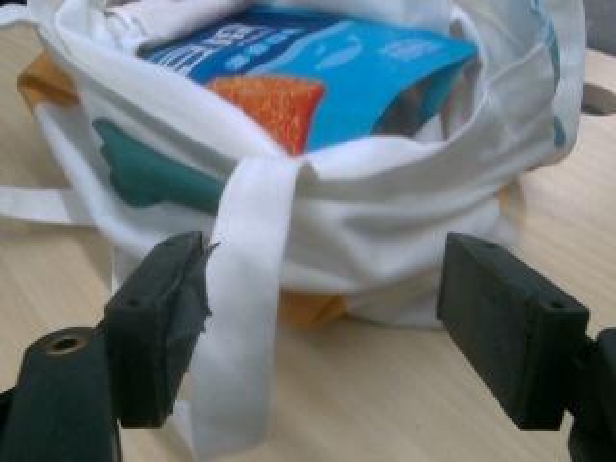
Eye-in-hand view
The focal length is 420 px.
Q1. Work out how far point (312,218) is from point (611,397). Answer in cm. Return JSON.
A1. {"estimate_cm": 10.8}

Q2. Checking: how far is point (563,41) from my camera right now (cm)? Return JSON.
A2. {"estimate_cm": 24.0}

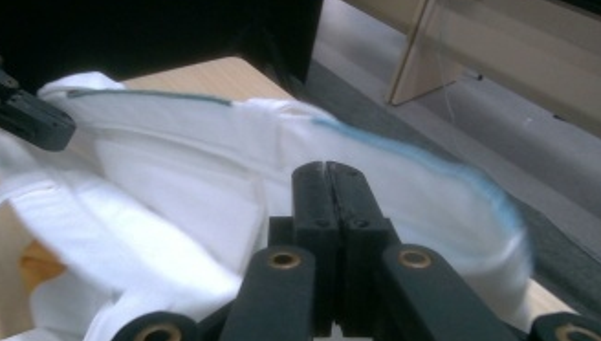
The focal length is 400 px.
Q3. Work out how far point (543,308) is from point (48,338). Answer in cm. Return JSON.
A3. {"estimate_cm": 47.5}

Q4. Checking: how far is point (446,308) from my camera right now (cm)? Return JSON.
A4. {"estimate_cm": 5.9}

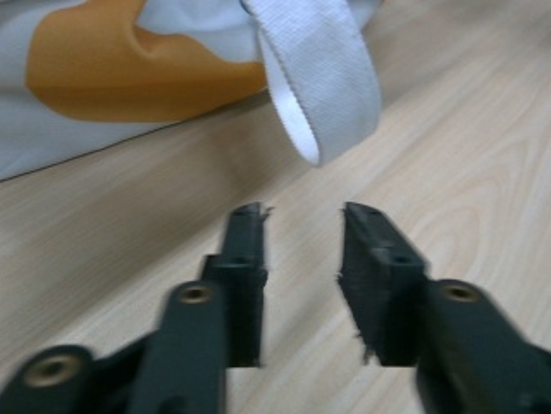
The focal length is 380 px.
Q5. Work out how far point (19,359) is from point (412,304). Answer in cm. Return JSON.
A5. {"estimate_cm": 13.0}

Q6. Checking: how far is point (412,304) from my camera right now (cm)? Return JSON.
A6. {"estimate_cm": 6.9}

